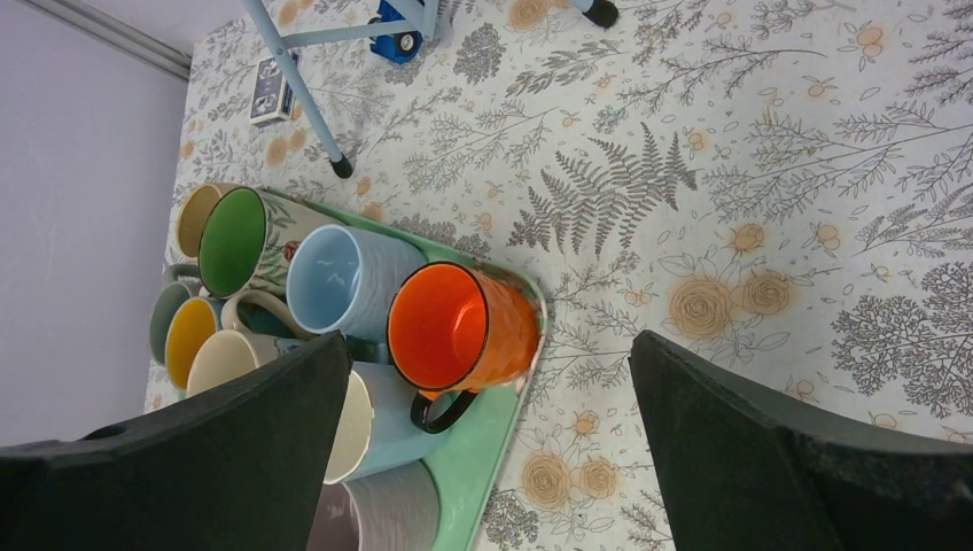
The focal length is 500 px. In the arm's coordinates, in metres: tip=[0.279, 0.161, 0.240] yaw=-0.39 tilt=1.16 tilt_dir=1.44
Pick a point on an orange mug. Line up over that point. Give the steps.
Orange mug: pixel (460, 332)
Where the gripper would land: (667, 367)
Gap right in the picture ≈ -0.162 m
Gap up in the picture ≈ 0.034 m
Picture right, in the arm's axes = (cos(yaw), sin(yaw)) = (cos(-0.39), sin(-0.39)) = (0.925, -0.380)
Picture up, in the arm's axes = (-sin(yaw), cos(yaw)) = (0.380, 0.925)
Move = gap right * picture right + gap up * picture up = -0.162 * (0.925, -0.380) + 0.034 * (0.380, 0.925) = (-0.137, 0.093) m
Goal = tip + move = (0.279, 0.161) + (-0.137, 0.093) = (0.142, 0.254) m
Length of the move = sqrt((-0.137)^2 + 0.093^2) = 0.166 m
Already lined up (within 0.02 m)? 0.166 >= 0.02, so no
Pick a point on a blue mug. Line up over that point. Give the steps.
Blue mug: pixel (380, 442)
Where the gripper would land: (667, 367)
Gap right in the picture ≈ -0.167 m
Gap up in the picture ≈ -0.048 m
Picture right, in the arm's axes = (cos(yaw), sin(yaw)) = (cos(-0.39), sin(-0.39)) = (0.925, -0.380)
Picture up, in the arm's axes = (-sin(yaw), cos(yaw)) = (0.380, 0.925)
Move = gap right * picture right + gap up * picture up = -0.167 * (0.925, -0.380) + (-0.048) * (0.380, 0.925) = (-0.173, 0.019) m
Goal = tip + move = (0.279, 0.161) + (-0.173, 0.019) = (0.106, 0.180) m
Length of the move = sqrt((-0.173)^2 + 0.019^2) = 0.174 m
Already lined up (within 0.02 m)? 0.174 >= 0.02, so no
